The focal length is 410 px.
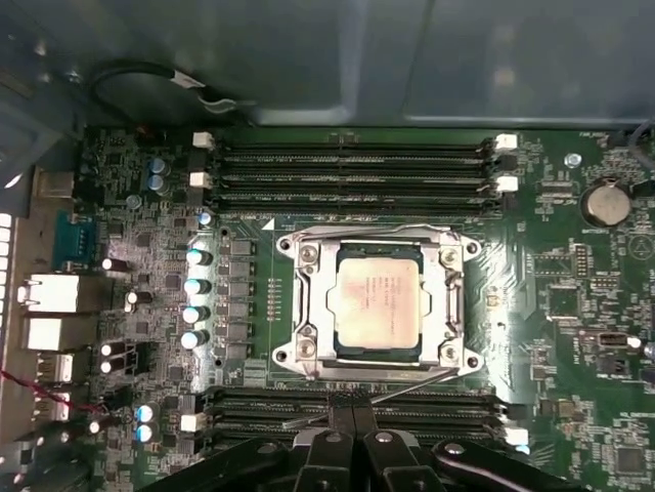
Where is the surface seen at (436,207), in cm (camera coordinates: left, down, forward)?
(-5.6, -2.1, 20.4)

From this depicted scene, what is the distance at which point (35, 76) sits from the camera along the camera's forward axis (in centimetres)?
15.1

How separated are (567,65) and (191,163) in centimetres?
16.9

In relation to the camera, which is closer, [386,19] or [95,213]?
[386,19]

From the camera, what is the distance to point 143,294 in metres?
0.202

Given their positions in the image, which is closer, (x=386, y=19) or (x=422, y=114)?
(x=386, y=19)

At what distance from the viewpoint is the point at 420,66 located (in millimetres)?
159

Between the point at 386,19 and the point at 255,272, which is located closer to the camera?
the point at 386,19

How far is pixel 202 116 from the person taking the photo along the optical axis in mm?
208

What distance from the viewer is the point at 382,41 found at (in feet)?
0.472

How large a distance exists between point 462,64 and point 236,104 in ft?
0.345

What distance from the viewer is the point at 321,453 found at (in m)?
0.099

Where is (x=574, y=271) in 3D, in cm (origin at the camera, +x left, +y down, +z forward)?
(-12.4, 1.0, 20.1)

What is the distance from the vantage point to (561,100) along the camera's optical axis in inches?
7.23

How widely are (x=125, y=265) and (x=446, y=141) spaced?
178 mm

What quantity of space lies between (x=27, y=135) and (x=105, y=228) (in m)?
0.067

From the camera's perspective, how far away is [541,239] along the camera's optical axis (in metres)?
0.203

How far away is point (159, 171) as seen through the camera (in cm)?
20.6

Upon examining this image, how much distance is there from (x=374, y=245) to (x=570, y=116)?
0.116 metres

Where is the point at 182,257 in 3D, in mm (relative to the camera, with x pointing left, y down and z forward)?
(74, 4, 210)

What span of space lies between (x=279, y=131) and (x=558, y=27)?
130 millimetres
